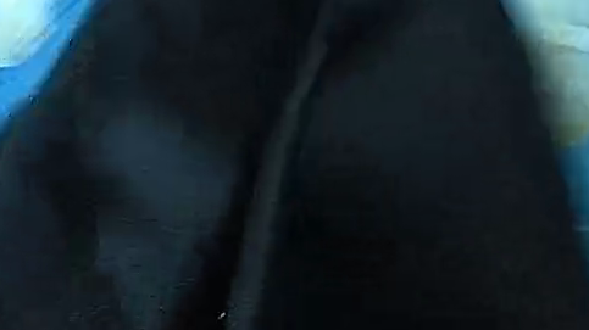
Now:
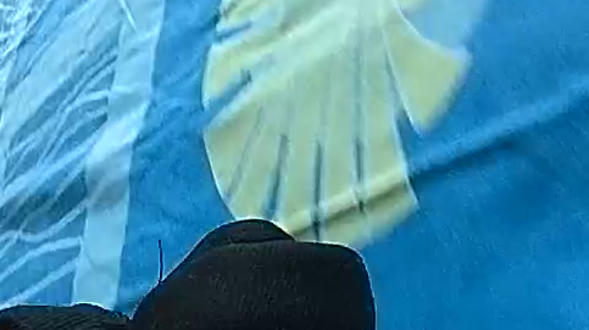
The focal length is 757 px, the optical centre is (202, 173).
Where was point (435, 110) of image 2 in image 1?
out of view
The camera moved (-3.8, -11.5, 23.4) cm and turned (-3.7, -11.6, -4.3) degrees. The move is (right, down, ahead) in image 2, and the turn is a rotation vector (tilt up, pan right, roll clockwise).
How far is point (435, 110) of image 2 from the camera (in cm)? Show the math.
In image 1: out of view, so can't triangulate
Depth by eye ≈ 16.2 cm
